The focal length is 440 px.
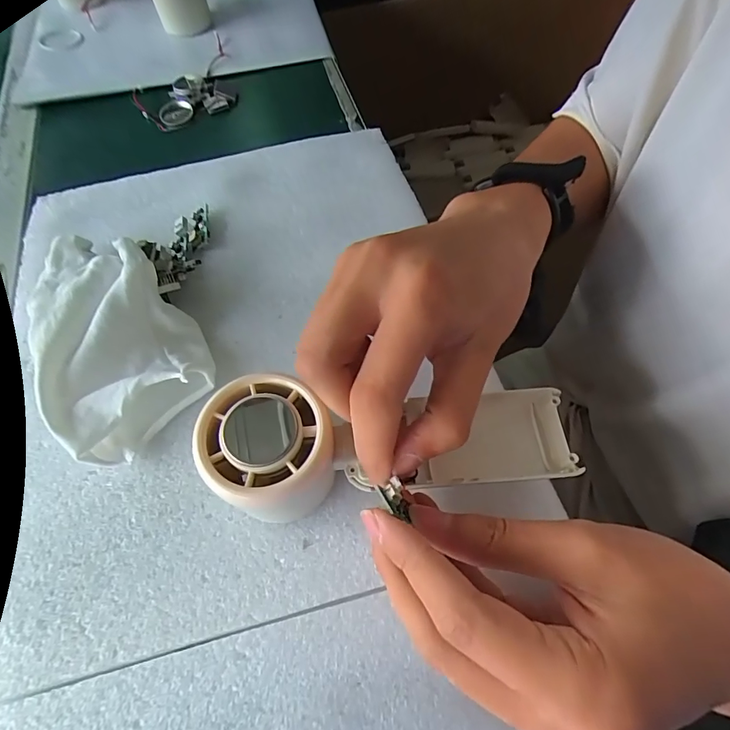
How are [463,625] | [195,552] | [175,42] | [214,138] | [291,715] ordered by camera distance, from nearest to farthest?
[463,625], [291,715], [195,552], [214,138], [175,42]

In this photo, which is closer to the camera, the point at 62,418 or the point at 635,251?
the point at 62,418

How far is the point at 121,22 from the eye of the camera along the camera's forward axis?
0.506m

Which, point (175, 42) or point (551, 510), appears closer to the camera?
point (551, 510)

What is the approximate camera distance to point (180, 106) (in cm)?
43.4

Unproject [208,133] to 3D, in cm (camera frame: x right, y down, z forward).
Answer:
(-14.7, -21.8, 41.0)

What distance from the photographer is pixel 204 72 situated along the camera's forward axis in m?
0.457

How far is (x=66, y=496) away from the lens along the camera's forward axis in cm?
21.9

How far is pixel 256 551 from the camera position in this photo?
20.3 cm

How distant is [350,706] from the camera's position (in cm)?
17.6

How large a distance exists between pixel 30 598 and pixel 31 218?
0.880ft

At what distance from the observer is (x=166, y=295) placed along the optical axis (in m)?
0.265

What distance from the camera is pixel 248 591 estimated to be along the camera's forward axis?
196 millimetres

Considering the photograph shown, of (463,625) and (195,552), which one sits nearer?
(463,625)

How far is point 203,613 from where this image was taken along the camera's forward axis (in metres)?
0.192

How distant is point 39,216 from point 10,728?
1.031 feet

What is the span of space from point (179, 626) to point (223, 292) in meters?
0.182

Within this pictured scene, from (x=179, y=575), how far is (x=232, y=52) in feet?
1.714

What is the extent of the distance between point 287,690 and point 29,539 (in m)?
0.142

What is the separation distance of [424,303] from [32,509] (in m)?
0.217

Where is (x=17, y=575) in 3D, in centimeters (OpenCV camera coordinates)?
(-16.0, 9.7, 20.1)

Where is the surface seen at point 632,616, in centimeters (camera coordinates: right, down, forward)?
(8.5, 8.0, 13.8)

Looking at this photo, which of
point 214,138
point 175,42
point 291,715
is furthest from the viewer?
point 175,42
